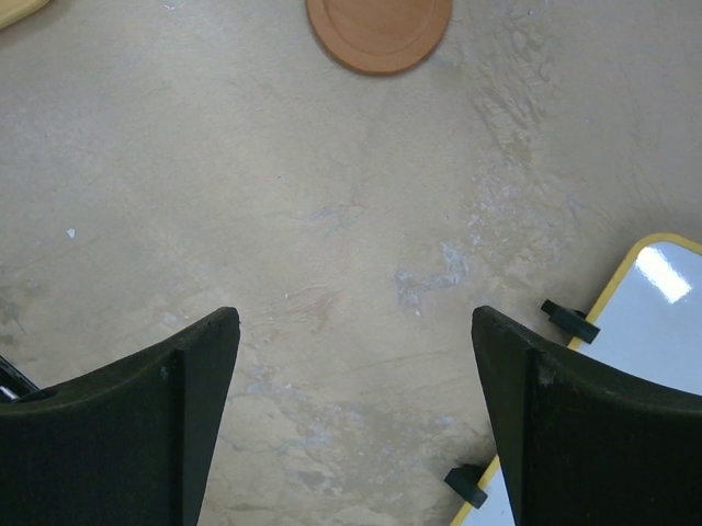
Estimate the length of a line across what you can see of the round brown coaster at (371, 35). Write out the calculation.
Actual size: about 7.6 cm
Edges: (318, 36), (441, 36)
Apparent size = 441 - 318 = 123 px
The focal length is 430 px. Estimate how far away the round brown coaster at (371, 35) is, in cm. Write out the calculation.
Depth = focal length * actual size / apparent size = 430 * 7.6 / 123 = 26.6 cm
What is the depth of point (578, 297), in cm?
32.6
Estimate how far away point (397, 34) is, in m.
0.264
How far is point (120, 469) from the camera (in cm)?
7.5
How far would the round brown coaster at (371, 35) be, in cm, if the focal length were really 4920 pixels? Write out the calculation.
Depth = focal length * actual size / apparent size = 4920 * 7.6 / 123 = 304.0 cm
